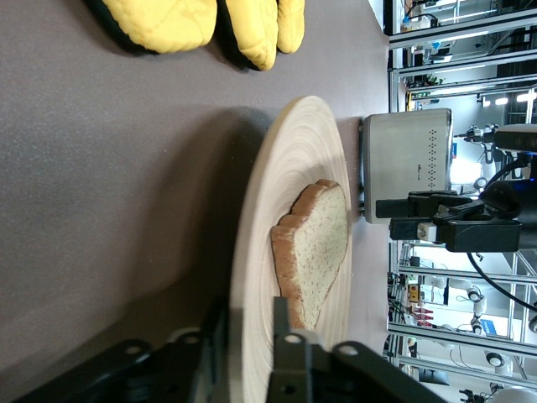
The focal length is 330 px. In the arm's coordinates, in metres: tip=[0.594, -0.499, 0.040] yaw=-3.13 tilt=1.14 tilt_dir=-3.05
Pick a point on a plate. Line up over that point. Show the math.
Plate: at (300, 153)
Going straight down, the gripper lands at: (178, 315)
Gap right in the picture ≈ 0.101 m
Gap up in the picture ≈ 0.102 m
Picture right, in the arm's axes = (cos(yaw), sin(yaw)) = (cos(-3.13), sin(-3.13)) = (-1.000, -0.012)
Picture up, in the arm's axes = (-sin(yaw), cos(yaw)) = (0.012, -1.000)
Move = gap right × picture right + gap up × picture up = 0.101 × (-1.000, -0.012) + 0.102 × (0.012, -1.000) = (-0.100, -0.103) m
New position = tip + move = (0.594, -0.499) + (-0.100, -0.103) = (0.494, -0.602) m
Distance to move = √((-0.100)² + (-0.103)²) = 0.144 m
Lined up to begin with (within 0.02 m)? 0.144 ≥ 0.02, so no
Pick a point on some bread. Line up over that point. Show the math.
Bread: at (310, 237)
Going straight down, the gripper lands at: (178, 315)
Gap right in the picture ≈ 0.099 m
Gap up in the picture ≈ 0.036 m
Picture right, in the arm's axes = (cos(yaw), sin(yaw)) = (cos(-3.13), sin(-3.13)) = (-1.000, -0.012)
Picture up, in the arm's axes = (-sin(yaw), cos(yaw)) = (0.012, -1.000)
Move = gap right × picture right + gap up × picture up = 0.099 × (-1.000, -0.012) + 0.036 × (0.012, -1.000) = (-0.099, -0.037) m
New position = tip + move = (0.594, -0.499) + (-0.099, -0.037) = (0.495, -0.536) m
Distance to move = √((-0.099)² + (-0.037)²) = 0.106 m
Lined up to begin with (within 0.02 m)? 0.106 ≥ 0.02, so no
